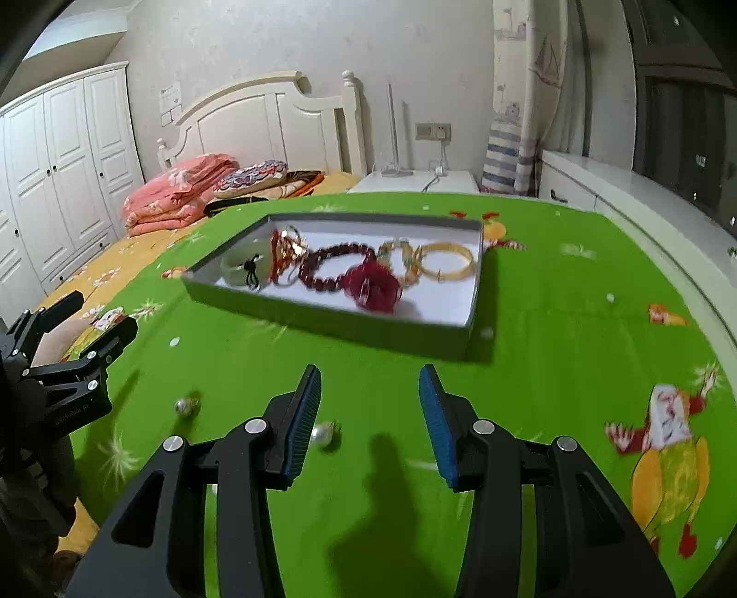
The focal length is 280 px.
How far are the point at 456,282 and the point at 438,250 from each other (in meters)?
0.057

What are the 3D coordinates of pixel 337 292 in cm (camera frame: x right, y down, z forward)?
(-2.9, -1.0, 25.4)

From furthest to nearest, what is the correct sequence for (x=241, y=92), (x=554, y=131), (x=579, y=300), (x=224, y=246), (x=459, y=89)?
1. (x=241, y=92)
2. (x=459, y=89)
3. (x=554, y=131)
4. (x=224, y=246)
5. (x=579, y=300)

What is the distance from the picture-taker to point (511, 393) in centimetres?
15.5

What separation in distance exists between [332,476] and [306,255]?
0.785 feet

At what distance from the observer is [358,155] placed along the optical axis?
130.4cm

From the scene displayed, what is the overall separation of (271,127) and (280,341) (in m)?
1.544

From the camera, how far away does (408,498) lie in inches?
4.58

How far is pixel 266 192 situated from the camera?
1.083 meters

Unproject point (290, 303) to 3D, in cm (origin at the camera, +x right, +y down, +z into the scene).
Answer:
(-5.9, 0.0, 20.5)

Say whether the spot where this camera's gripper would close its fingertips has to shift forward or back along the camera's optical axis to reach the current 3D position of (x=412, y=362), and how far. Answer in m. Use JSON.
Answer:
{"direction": "forward", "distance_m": 0.057}

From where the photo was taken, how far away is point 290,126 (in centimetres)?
126.8

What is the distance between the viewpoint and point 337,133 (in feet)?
4.115

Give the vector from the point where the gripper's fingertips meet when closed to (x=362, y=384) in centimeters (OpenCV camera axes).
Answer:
(-0.6, 1.5, 4.8)

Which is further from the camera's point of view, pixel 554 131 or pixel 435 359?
pixel 554 131

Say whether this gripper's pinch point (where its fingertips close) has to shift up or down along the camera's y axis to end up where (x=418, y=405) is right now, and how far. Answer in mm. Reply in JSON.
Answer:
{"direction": "down", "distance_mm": 24}

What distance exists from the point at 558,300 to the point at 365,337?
17.4 cm

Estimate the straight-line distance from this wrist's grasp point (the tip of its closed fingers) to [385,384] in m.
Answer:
0.049

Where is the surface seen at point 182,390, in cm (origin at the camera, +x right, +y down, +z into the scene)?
(-14.8, 6.8, 18.2)

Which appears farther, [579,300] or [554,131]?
[554,131]

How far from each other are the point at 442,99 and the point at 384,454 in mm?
1436

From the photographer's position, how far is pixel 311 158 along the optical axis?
1.370m

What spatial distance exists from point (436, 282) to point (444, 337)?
8.9cm

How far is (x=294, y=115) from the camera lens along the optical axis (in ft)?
4.013

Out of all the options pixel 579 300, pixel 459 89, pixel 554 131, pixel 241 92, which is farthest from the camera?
pixel 241 92

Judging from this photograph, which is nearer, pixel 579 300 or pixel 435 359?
pixel 435 359

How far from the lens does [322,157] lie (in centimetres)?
135.2
